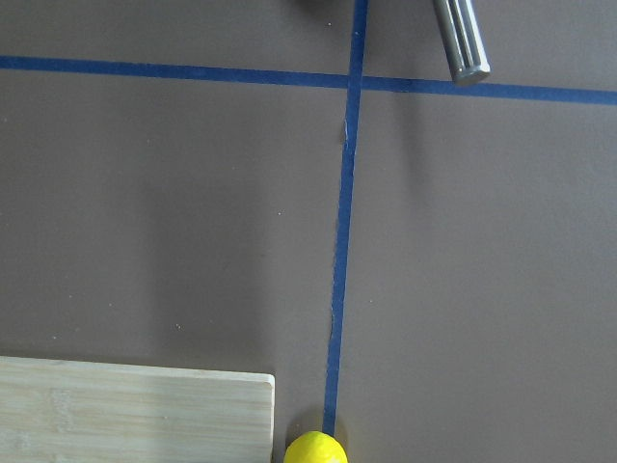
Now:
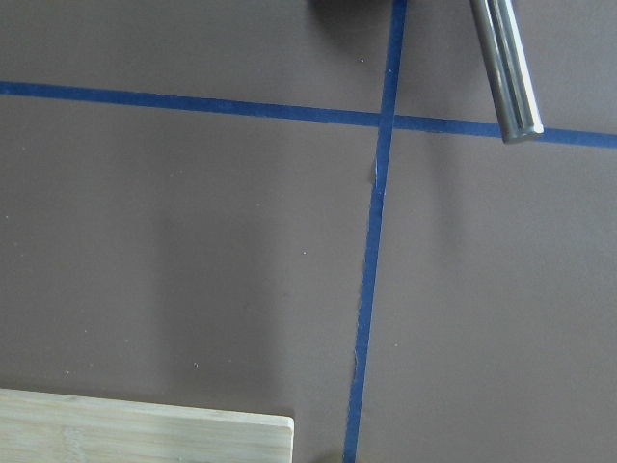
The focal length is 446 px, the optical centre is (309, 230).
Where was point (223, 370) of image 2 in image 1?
[204, 331]
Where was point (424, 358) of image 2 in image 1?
[399, 313]
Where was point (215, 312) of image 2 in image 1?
[195, 274]
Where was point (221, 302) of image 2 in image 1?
[200, 264]
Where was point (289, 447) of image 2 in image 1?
[270, 402]
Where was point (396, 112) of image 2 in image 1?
[364, 73]
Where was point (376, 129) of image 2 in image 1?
[345, 91]
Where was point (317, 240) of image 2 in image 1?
[292, 201]
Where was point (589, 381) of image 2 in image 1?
[560, 331]
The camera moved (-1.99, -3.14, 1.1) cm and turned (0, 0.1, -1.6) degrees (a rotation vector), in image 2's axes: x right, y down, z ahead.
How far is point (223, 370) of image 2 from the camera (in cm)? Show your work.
Match in image 1: (204, 331)
Lens distortion: small
Without the rotation = (204, 331) rotated by (0, -0.1, 1.6) degrees = (200, 328)
Disparity in y = 328 - 370 = -42 px
Pixels from centre = 328 - 230 = 98 px
Depth = (focal length × move down - pixels from centre × move ahead) / disparity = (446 × (-3.14) - 98 × 1.1) / (-42) = (-1400.44 - 107.8) / (-42) = -1508.24 / (-42) = 35.9 cm
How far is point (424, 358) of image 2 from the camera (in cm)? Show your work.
Match in image 1: (399, 313)
Lens distortion: small
Without the rotation = (399, 313) rotated by (0, -0.1, 1.6) degrees = (396, 315)
Disparity in y = 315 - 358 = -43 px
Pixels from centre = 315 - 230 = 85 px
Depth = (focal length × move down - pixels from centre × move ahead) / disparity = (446 × (-3.14) - 85 × 1.1) / (-43) = (-1400.44 - 93.5) / (-43) = -1493.94 / (-43) = 34.7 cm
